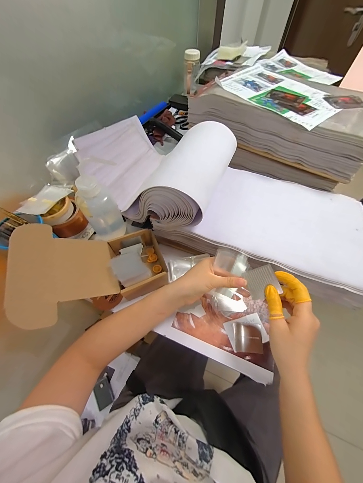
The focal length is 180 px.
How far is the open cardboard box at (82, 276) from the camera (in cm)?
35.6
